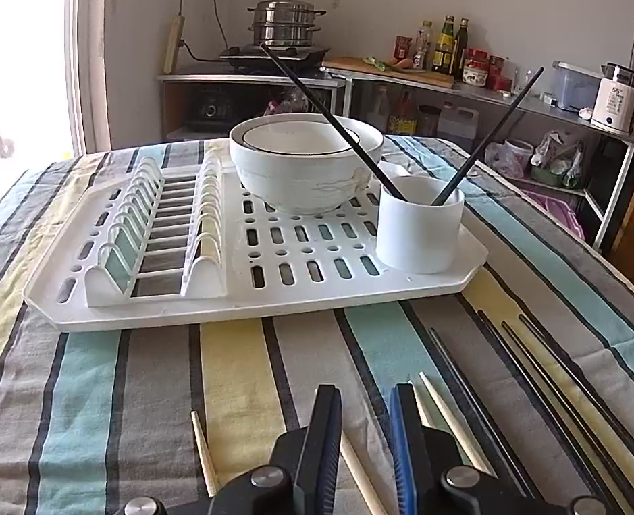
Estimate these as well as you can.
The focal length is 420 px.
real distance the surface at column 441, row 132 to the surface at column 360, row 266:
1.410m
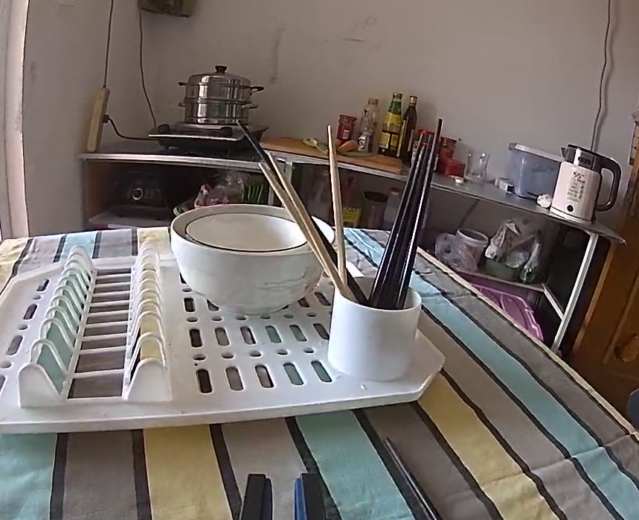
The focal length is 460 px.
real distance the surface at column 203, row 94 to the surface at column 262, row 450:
1.460m
